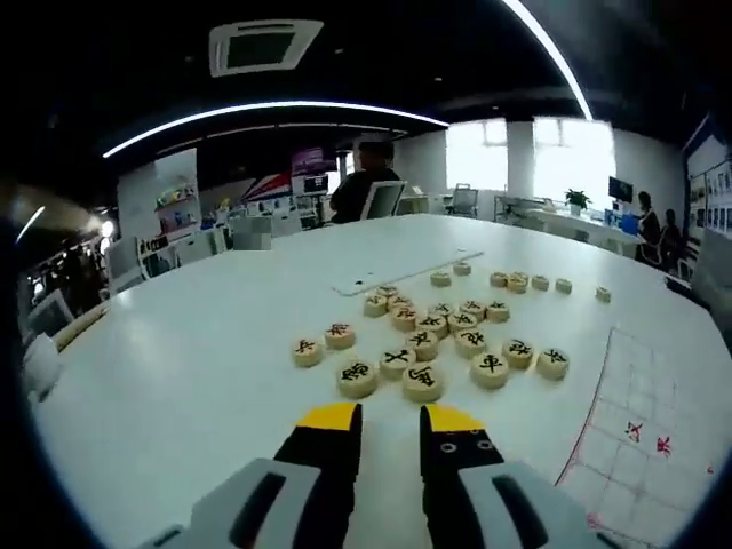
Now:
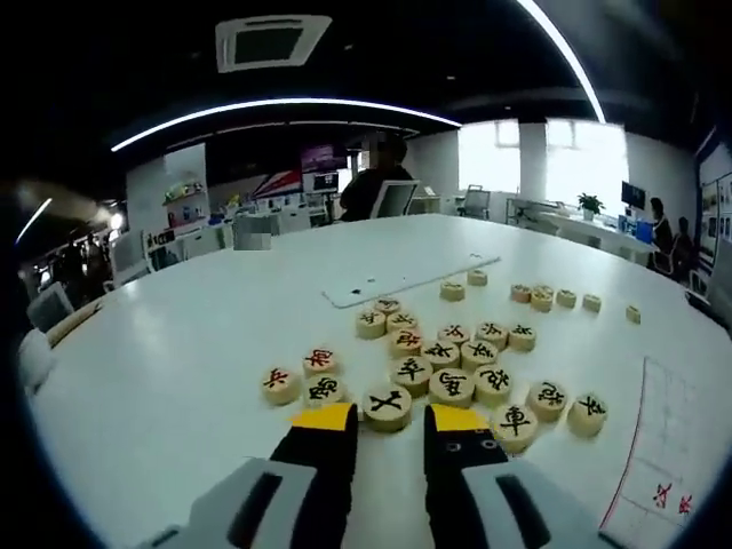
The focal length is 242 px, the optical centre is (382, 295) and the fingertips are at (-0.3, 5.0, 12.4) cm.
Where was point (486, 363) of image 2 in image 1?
[467, 327]
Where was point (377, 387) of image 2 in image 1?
[386, 345]
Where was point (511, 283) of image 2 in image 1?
[491, 271]
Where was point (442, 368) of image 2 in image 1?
[433, 332]
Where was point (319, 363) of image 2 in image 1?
[338, 333]
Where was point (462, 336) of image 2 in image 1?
[448, 311]
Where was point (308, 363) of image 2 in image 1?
[329, 333]
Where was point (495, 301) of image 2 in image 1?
[477, 286]
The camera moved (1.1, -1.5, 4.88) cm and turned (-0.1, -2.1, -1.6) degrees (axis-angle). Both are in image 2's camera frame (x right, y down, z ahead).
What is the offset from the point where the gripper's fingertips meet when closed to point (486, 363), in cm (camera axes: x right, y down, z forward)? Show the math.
Same point in image 1: (467, 327)
Lens distortion: too large to triangulate
Depth by eye ≈ 14.1 cm
Right of the camera ≈ 6.7 cm
Down from the camera ≈ 4.3 cm
From the fingertips = (right, down, depth) − fingertips = (6.7, 4.3, 14.1) − (-0.3, 5.0, 12.4) = (7.0, -0.7, 1.7) cm
Is that point where the fingertips would close? no
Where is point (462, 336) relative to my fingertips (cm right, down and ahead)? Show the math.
Same point in image 1: (448, 311)
Lens distortion: too large to triangulate
Depth by eye ≈ 16.8 cm
Right of the camera ≈ 5.8 cm
Down from the camera ≈ 3.0 cm
From the fingertips = (right, down, depth) − fingertips = (5.8, 3.0, 16.8) − (-0.3, 5.0, 12.4) = (6.1, -2.0, 4.4) cm
Is that point where the fingertips would close? no
